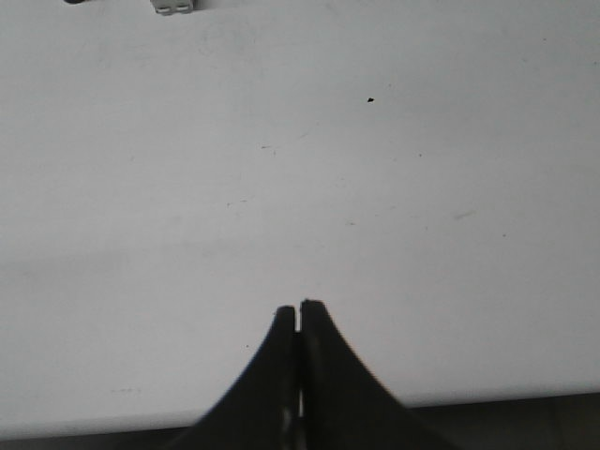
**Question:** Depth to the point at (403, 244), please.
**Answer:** 34 cm

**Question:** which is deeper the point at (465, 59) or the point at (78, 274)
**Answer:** the point at (465, 59)

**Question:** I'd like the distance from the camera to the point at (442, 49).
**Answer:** 40 cm

